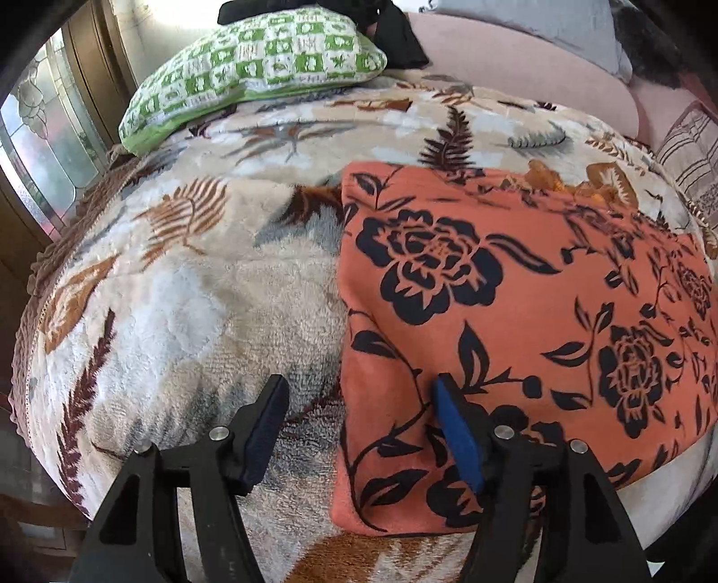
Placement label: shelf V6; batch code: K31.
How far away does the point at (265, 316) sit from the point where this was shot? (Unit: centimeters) 15.7
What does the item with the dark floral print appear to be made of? It appears to be made of fabric.
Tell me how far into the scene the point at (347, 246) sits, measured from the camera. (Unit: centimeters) 14.6
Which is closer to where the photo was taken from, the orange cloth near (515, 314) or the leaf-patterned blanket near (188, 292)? orange cloth
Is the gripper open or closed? The gripper is open.
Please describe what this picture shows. The picture shows two black gripper jaws in front of a bed, on which an orange cloth with a dark floral print lies on a leaf-patterned blanket, with pillows toward the back.
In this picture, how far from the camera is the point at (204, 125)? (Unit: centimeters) 33.5
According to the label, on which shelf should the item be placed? The item should be placed on shelf V6.
